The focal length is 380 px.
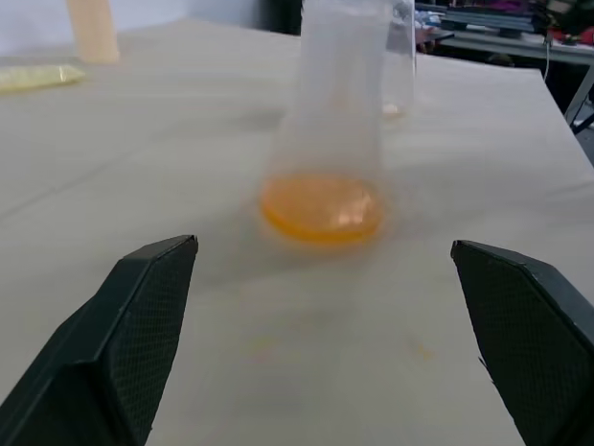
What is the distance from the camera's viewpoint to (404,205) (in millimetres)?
262

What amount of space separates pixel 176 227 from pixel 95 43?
42.4 centimetres

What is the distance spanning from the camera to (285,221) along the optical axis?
22.8 centimetres

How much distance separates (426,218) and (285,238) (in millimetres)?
100

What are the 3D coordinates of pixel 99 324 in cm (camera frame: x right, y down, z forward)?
(-3.2, 1.6, 6.0)

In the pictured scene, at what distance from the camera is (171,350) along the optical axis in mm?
82

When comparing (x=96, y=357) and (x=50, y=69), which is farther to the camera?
(x=50, y=69)

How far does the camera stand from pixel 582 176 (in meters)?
0.337

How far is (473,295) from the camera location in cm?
9.1

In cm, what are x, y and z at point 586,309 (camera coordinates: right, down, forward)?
(5.0, 1.5, 6.3)

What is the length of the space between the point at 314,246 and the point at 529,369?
15.3cm

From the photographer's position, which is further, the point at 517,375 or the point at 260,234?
the point at 260,234

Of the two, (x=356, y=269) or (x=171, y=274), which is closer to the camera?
(x=171, y=274)

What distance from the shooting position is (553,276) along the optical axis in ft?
0.235

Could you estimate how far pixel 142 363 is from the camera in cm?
6.7

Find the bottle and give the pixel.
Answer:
(330, 129)

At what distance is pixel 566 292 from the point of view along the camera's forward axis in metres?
0.067

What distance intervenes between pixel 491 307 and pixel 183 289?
7.1 cm
